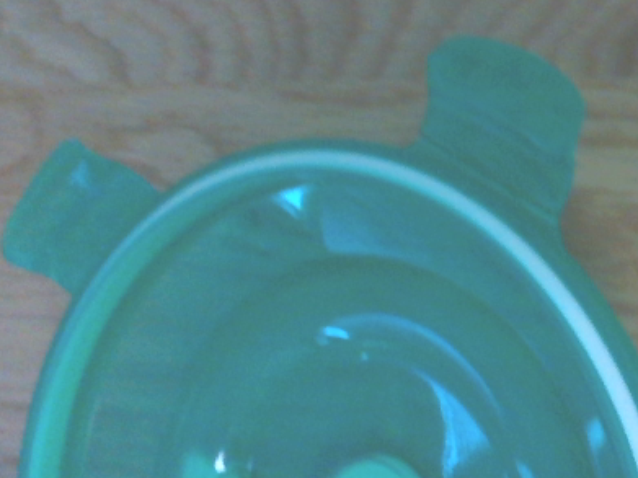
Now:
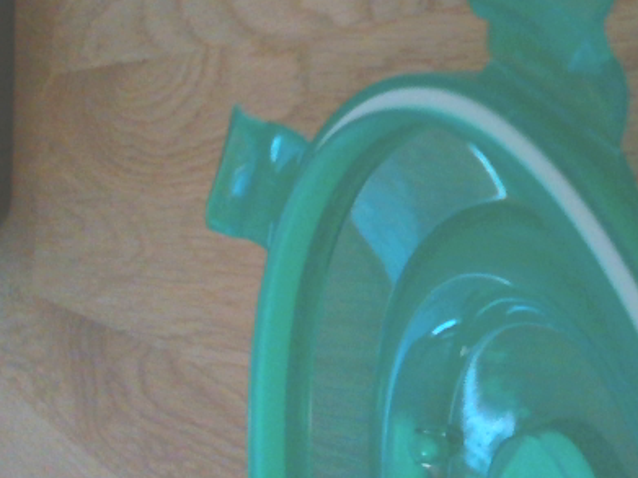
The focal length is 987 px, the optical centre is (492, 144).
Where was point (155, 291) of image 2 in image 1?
out of view
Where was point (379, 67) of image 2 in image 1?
[135, 128]
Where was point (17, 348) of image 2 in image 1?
out of view
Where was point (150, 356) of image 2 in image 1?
out of view
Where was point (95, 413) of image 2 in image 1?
out of view
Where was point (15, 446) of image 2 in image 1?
out of view
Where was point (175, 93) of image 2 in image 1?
out of view
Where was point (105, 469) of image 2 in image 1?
out of view
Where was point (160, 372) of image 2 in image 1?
out of view
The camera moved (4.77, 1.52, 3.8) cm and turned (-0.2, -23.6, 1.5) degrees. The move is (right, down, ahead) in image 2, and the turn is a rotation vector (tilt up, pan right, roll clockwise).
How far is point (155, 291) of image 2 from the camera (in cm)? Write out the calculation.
Match in image 1: out of view, so can't triangulate
Estimated depth ≈ 34.9 cm
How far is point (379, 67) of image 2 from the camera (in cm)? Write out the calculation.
Match in image 1: (135, 128)
Lens distortion: small
Corrected for the turn = (135, 128) rotated by (0.2, 23.6, -1.5) degrees = (556, 129)
Parallax in x = 556 − 379 = 177 px
Pixels from centre = 556 − 492 = 64 px
Depth = (focal length × move right − pixels from centre × move ahead) / parallax = (987 × 4.77 − 64 × 3.8) / 177 = (4707.99 − 243.2) / 177 = 4464.79 / 177 = 25.2 cm
